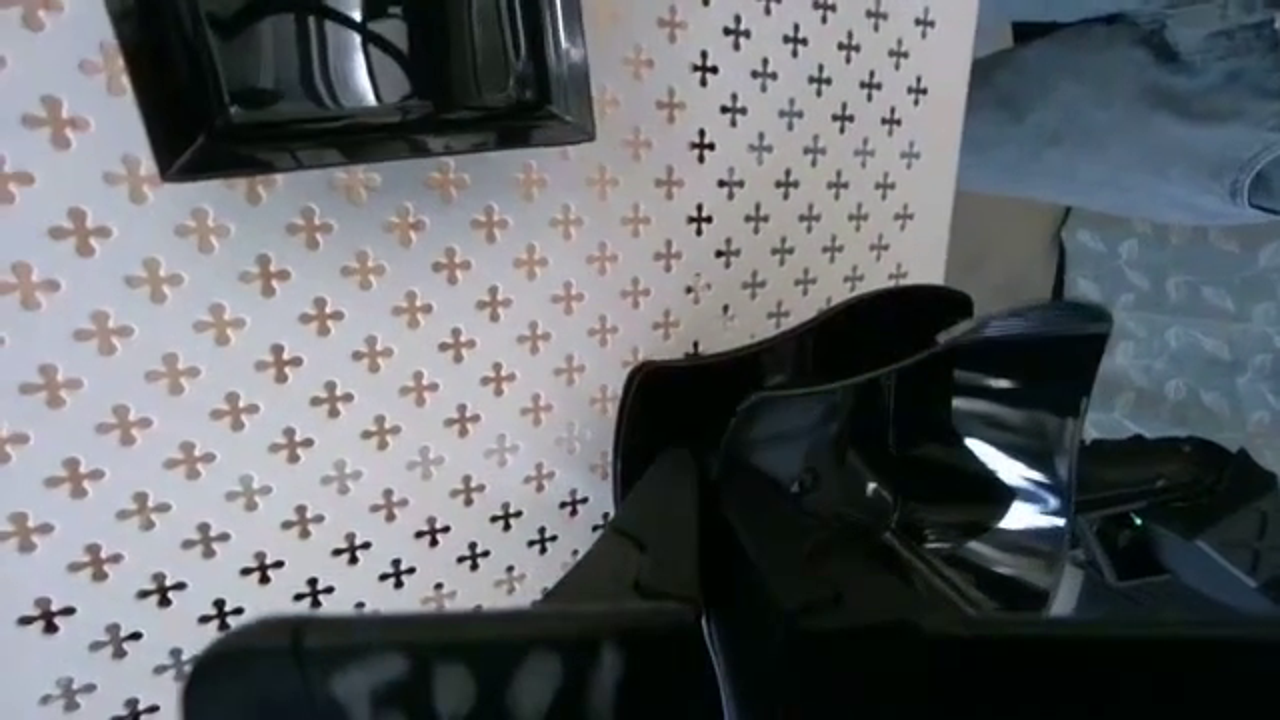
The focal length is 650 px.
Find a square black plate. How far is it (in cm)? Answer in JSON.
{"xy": [287, 87], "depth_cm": 9.0}
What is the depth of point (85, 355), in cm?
10.3
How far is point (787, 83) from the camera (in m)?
0.15
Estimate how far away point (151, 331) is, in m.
0.11
